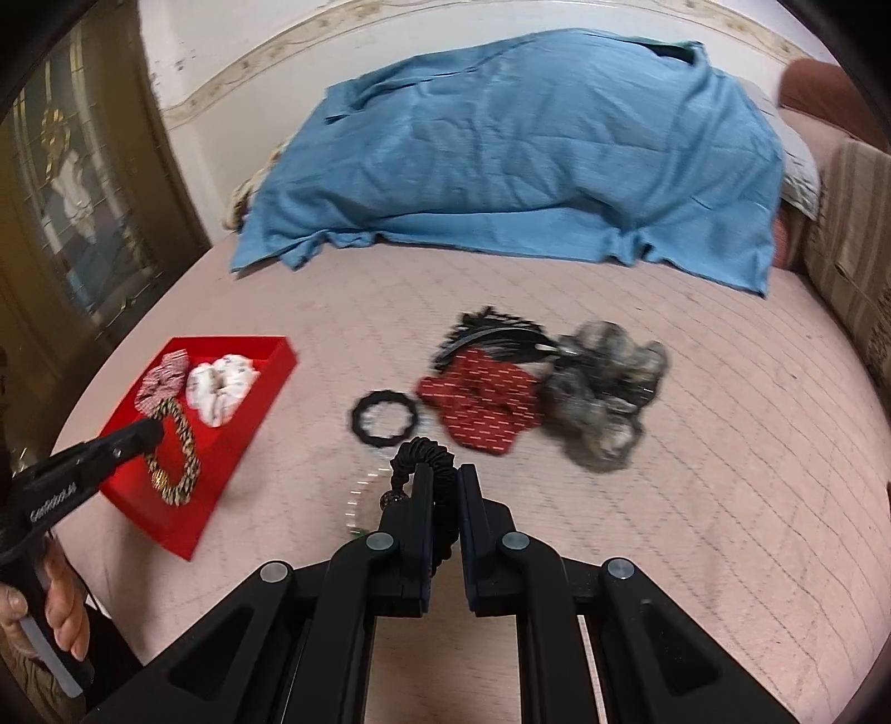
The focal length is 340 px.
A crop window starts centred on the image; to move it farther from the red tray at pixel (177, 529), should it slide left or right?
right

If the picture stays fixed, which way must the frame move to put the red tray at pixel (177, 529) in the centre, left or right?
left

